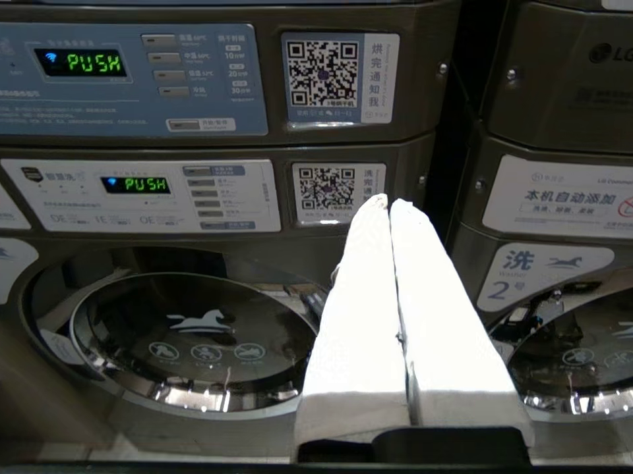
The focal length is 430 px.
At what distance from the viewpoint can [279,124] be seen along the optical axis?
418 millimetres

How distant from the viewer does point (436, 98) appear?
41.8 centimetres

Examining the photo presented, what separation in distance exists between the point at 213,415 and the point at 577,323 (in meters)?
0.714

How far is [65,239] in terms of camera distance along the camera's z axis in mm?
549

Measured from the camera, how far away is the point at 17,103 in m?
0.413

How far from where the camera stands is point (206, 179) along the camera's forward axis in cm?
46.7

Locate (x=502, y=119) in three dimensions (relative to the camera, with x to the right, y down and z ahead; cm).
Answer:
(18.7, -11.9, 42.4)

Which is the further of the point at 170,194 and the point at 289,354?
the point at 289,354

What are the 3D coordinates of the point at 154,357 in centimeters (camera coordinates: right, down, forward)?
(-28.6, 21.4, 79.3)

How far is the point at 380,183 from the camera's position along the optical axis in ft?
1.546

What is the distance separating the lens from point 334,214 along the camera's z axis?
1.666ft

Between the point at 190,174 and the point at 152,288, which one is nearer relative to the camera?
the point at 190,174

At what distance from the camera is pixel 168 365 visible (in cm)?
80.9

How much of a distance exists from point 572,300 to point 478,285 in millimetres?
150

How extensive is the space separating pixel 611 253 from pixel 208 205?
49.4cm

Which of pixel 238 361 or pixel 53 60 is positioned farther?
pixel 238 361

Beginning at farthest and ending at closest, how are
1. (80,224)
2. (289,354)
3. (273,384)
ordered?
(273,384) → (289,354) → (80,224)

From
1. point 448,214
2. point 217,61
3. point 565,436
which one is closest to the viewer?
point 217,61

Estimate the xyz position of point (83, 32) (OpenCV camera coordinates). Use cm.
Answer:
(-18.5, -16.4, 36.2)

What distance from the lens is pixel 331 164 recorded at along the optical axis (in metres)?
0.455

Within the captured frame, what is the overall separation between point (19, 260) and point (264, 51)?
447 mm

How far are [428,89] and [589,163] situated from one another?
0.189 metres

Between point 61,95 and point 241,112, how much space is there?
15.8cm
